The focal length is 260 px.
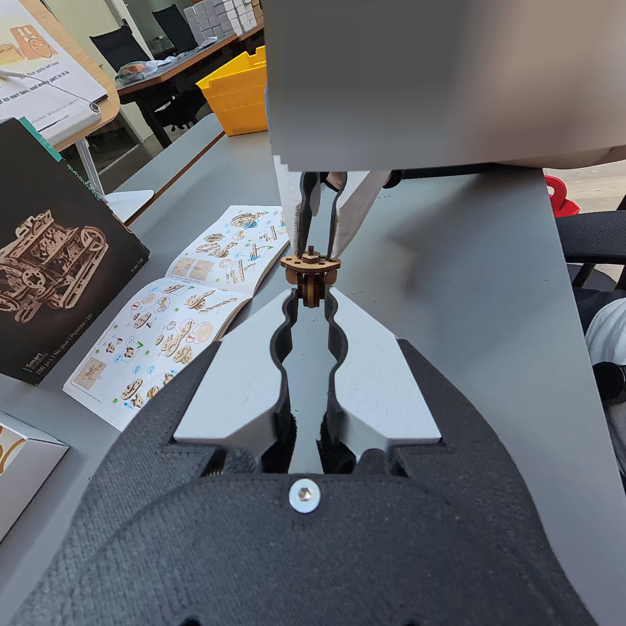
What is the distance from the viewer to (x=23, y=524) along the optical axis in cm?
18.9

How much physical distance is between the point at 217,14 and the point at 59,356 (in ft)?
11.335

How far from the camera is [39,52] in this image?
1.179 ft

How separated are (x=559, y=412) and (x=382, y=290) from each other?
0.140 meters

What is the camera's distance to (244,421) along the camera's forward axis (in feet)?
0.223

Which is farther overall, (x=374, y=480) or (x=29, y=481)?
(x=29, y=481)

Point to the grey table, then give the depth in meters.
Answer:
[440, 271], 0.232 meters

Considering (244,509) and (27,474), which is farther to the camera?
(27,474)

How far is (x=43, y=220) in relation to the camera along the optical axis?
259 millimetres

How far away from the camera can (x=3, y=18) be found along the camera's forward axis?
33.5cm

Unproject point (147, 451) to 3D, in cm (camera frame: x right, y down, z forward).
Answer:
(-3.9, 3.2, 6.2)

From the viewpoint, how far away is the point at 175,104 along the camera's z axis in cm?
239.2

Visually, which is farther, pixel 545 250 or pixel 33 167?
pixel 33 167

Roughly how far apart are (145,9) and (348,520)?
22.022 ft

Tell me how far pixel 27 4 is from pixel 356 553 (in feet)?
2.219

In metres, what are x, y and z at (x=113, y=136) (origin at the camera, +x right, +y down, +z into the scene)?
(-3.135, -2.781, 4.136)

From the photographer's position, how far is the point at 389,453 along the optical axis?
0.063 metres

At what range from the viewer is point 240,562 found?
42mm
